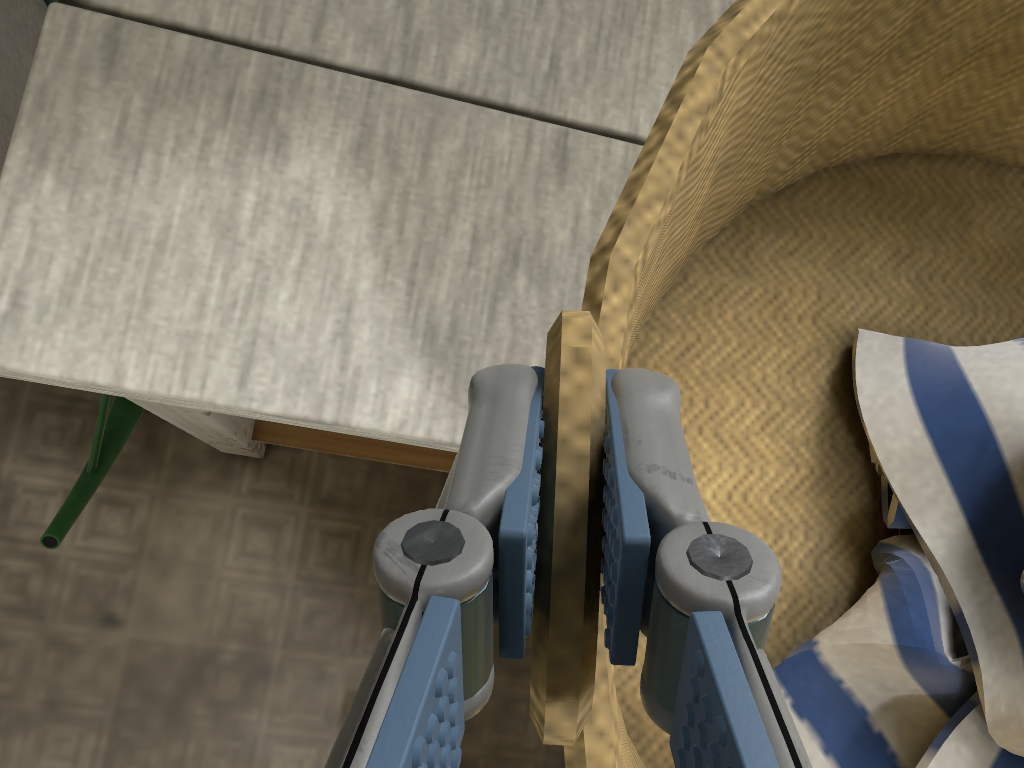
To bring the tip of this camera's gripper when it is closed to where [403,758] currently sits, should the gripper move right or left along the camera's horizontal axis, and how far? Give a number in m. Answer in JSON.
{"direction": "left", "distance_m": 0.020}

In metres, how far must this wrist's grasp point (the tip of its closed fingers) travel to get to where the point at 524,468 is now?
0.02

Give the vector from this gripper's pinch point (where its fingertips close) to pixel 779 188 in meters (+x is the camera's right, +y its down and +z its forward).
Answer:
(0.104, -0.098, 0.212)

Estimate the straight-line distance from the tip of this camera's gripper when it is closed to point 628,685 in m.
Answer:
0.20

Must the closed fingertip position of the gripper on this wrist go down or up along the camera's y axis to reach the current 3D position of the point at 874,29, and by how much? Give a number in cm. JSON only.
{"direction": "up", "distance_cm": 13.2}

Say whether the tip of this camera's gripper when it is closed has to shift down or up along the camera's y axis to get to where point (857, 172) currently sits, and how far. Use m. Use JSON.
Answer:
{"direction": "up", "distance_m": 0.107}

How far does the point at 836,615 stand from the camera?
0.33 m

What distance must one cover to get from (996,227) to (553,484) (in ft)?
1.10

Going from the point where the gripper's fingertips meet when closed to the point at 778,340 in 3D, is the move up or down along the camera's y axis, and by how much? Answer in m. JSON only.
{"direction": "up", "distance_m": 0.033}

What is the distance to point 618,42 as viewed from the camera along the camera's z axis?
19.67 inches

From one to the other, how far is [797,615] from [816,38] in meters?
0.21

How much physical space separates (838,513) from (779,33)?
0.19 meters

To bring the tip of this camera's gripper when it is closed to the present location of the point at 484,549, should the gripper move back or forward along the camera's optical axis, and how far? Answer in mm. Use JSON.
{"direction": "back", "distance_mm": 35}

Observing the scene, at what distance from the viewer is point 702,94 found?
0.621 feet

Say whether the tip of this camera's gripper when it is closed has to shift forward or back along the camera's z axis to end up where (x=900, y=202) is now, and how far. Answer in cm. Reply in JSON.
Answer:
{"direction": "forward", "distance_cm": 22.5}

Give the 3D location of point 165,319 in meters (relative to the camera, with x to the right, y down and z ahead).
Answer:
(-0.177, -0.033, 0.419)

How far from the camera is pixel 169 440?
3.816 ft

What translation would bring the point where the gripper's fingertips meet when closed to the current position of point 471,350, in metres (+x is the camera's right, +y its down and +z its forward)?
(-0.032, -0.033, 0.315)

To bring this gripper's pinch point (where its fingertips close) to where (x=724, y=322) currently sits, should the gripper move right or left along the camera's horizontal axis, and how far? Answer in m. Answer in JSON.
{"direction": "right", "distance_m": 0.077}

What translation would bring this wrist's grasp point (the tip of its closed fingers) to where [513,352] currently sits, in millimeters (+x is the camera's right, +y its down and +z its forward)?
(-9, -32, 320)
